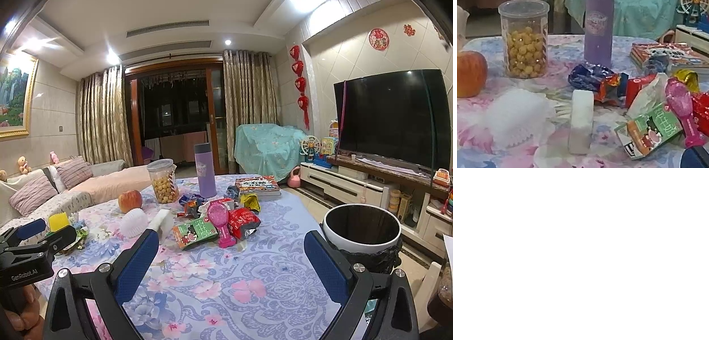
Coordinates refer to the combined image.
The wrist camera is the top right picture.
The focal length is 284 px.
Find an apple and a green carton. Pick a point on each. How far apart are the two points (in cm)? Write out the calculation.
Apple: at (463, 74), depth ≈ 45.9 cm
Green carton: at (647, 136), depth ≈ 32.4 cm
Difference in the image plane ≈ 27.8 cm
Depth difference = 45.9 − 32.4 = 13.5 cm
Distance = √(difference in the image plane² + depth difference²) = √(27.8² + 13.5²) = 30.9 cm
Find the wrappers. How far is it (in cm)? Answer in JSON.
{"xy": [612, 85], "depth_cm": 43.6}
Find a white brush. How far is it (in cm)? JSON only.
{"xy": [520, 119], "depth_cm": 34.5}
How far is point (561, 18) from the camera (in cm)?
274.9
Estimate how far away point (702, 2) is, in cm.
189.3
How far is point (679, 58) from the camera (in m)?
0.62
